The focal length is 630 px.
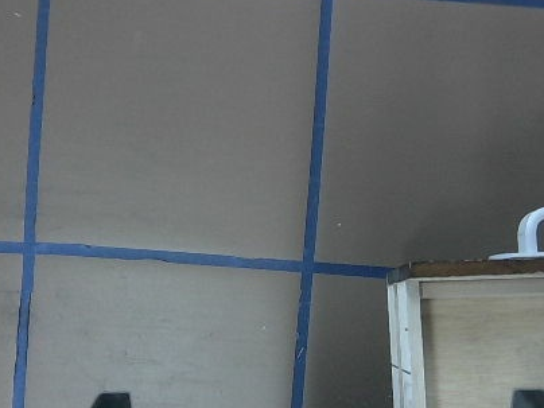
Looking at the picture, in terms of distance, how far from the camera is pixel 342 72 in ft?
1.776

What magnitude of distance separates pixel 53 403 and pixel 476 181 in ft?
1.338

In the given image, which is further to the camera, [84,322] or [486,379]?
[84,322]

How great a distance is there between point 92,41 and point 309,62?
0.184 m

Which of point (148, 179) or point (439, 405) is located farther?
point (148, 179)

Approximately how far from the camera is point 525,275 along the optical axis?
36.8cm

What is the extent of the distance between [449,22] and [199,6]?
8.31 inches

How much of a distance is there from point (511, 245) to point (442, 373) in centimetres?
16.5

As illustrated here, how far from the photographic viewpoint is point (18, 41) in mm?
543

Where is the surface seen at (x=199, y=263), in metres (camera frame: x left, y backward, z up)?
(0.061, -0.534, -0.051)

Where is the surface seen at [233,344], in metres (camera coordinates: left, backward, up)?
(0.033, -0.531, -0.120)

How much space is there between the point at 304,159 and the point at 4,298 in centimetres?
28.2

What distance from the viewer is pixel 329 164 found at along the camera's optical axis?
0.538 metres

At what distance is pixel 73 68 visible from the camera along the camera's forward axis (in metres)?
0.542

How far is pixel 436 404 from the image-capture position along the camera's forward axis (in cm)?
41.5

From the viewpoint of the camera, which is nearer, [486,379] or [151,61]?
[486,379]

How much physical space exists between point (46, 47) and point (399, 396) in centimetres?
40.1

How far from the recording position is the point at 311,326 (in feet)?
1.745

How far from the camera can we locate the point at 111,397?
0.138 metres

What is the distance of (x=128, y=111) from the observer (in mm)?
541

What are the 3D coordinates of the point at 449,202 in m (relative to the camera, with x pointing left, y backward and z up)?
(-0.151, -0.536, 0.001)
